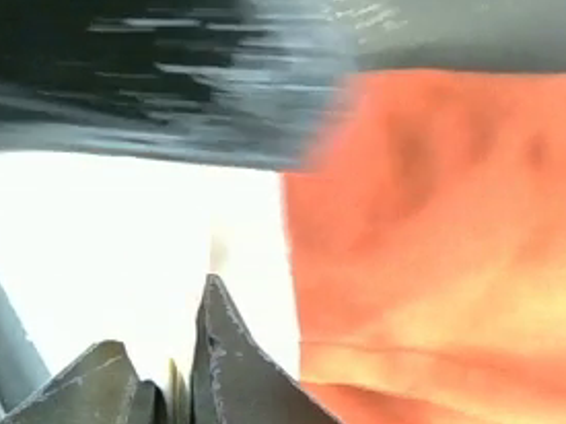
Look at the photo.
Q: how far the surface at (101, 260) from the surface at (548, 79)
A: about 105 mm
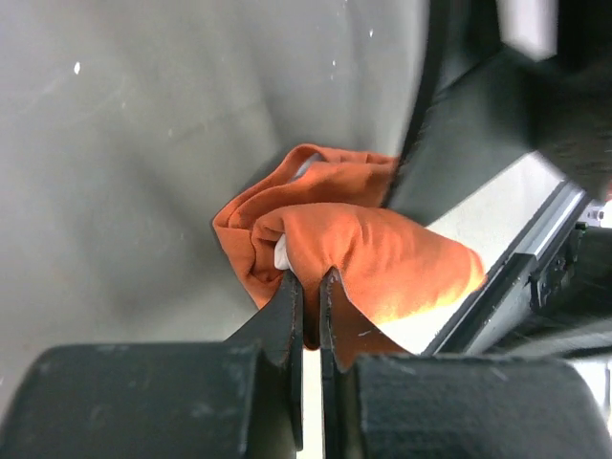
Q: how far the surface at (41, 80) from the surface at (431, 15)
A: about 114 mm
